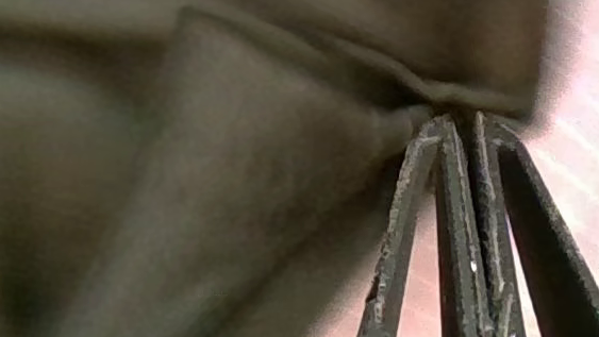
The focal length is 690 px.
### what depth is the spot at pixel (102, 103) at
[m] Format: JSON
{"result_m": 0.135}

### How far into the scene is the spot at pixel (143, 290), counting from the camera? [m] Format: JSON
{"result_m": 0.158}

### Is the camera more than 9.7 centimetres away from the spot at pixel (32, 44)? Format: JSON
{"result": true}

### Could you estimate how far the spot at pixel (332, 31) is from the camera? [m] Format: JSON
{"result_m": 0.131}

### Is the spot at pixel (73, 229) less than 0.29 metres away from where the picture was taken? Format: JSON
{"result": true}

